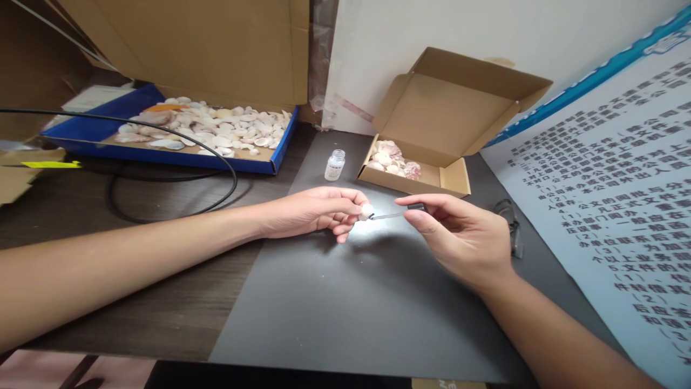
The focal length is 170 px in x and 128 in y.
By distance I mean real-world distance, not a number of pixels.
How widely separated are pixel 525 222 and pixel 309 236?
384mm

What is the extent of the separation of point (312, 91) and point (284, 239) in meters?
0.317

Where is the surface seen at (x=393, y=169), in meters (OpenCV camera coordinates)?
(0.089, -0.052, 0.287)

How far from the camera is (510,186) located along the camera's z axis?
34.5 cm

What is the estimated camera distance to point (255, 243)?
197mm

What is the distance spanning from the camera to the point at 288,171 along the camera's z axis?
27.3 cm

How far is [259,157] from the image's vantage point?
0.900 ft

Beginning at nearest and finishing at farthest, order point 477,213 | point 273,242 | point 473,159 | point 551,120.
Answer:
1. point 477,213
2. point 273,242
3. point 551,120
4. point 473,159

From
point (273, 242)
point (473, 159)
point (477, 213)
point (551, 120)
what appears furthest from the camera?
point (473, 159)

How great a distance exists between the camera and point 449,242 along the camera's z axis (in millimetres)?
136

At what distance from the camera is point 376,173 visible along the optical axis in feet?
0.866

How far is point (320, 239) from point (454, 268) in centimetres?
14.0

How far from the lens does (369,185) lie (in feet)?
0.958

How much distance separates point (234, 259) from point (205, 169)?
16.6 centimetres

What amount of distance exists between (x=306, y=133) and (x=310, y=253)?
0.294 meters

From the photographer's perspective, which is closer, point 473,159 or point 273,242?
point 273,242

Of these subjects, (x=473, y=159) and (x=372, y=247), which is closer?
(x=372, y=247)

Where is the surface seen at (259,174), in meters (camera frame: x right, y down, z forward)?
(-0.124, -0.036, 0.259)

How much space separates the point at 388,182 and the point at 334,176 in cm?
8.7

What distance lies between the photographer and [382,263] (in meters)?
0.207

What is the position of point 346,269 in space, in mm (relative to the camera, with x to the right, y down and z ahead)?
(7, 116, 194)

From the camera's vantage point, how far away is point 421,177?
32.1cm
